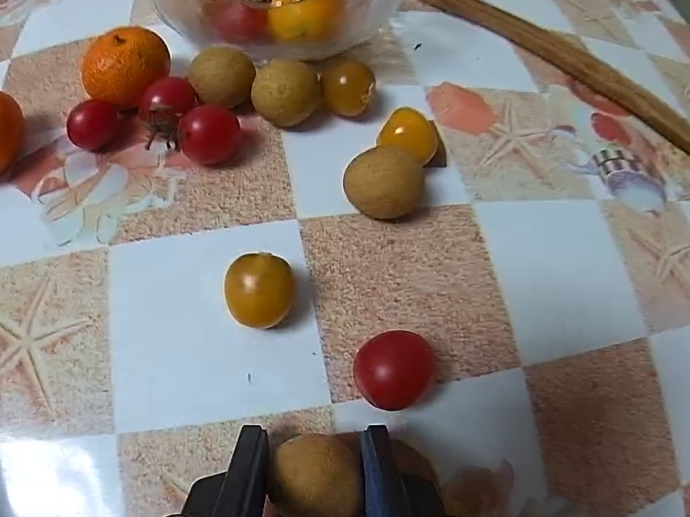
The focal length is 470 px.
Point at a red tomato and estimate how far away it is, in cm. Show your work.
Position in the image: (392, 367)
Edges: (364, 397), (423, 338)
Size in the image = √((423 - 364)² + (397 - 338)²) = 83 px
Actual size ≈ 2.4 cm
Distance = focal length · actual size / size in the image = 470 · 2.4 / 83 = 13.6 cm
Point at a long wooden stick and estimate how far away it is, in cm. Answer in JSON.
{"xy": [452, 1], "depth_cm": 20.4}
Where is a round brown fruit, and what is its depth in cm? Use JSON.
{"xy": [282, 89], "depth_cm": 15.3}
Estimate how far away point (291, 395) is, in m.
0.139
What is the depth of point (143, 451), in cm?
12.9
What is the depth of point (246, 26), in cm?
14.9
